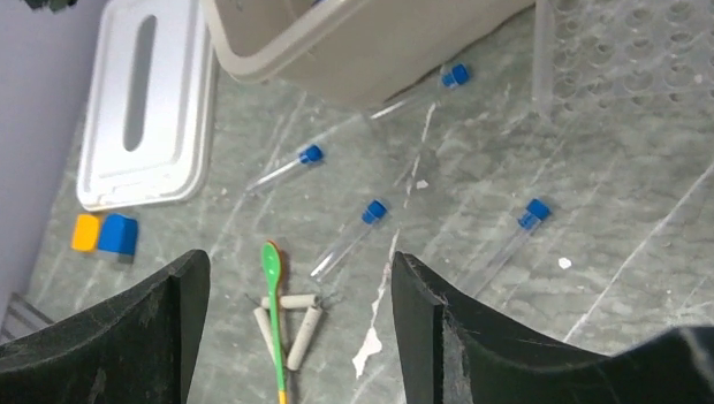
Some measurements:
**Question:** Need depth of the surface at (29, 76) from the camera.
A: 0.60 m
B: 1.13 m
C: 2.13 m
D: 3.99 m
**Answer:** A

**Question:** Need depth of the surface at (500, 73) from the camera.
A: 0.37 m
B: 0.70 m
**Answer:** A

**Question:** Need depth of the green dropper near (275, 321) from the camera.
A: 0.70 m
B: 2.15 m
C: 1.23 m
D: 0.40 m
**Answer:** D

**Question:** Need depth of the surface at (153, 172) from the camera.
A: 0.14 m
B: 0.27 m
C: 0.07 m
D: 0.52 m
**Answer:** D

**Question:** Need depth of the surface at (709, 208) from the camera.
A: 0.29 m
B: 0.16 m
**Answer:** A

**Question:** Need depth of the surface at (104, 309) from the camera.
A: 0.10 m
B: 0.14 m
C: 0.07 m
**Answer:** A

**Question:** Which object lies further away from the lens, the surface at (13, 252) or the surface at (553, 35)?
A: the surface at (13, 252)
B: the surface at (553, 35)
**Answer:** A

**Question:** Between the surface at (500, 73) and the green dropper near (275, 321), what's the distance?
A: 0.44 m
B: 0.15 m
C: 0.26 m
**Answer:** C

